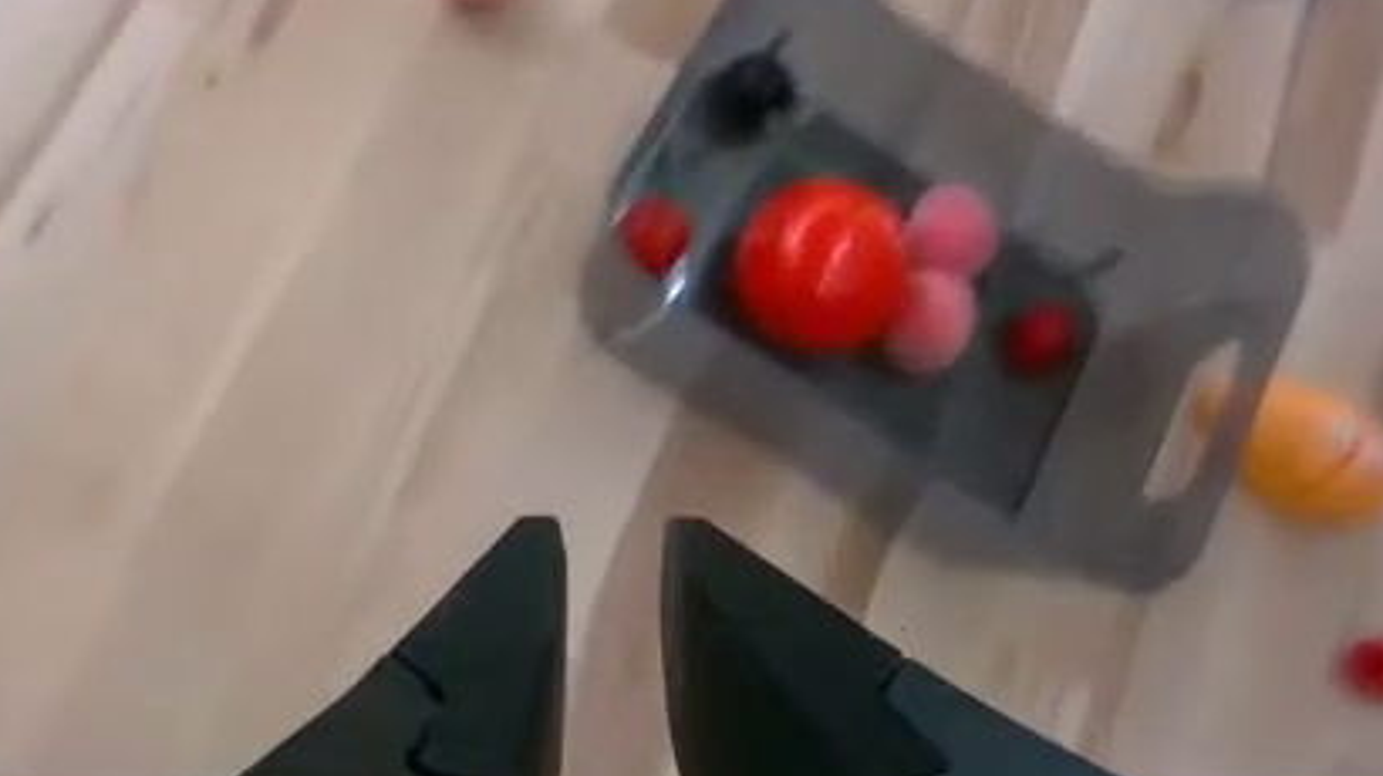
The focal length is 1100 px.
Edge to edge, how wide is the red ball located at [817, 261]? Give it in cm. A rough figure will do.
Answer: ~5 cm
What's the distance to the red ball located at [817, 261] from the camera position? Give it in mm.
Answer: ~344 mm
